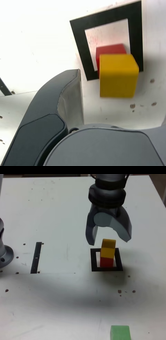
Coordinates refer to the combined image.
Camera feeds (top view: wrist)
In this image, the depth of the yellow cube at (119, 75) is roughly 5.7 inches.
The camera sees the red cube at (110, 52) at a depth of 7.3 inches.
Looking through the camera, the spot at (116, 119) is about 11.8 inches away.
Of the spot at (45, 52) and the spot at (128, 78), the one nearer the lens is the spot at (128, 78).
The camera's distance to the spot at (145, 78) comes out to 9.2 inches.
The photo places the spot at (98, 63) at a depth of 7.1 inches.
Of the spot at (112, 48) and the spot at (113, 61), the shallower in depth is the spot at (113, 61).
